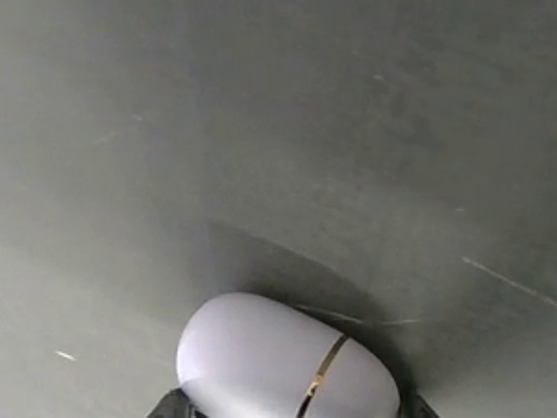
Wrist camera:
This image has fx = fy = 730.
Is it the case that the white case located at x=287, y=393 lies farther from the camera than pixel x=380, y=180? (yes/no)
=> yes
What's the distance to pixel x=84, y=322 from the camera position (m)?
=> approx. 0.205 meters
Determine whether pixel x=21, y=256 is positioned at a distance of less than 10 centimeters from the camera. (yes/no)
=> no
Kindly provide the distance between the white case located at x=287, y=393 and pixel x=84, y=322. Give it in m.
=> approx. 0.101 meters
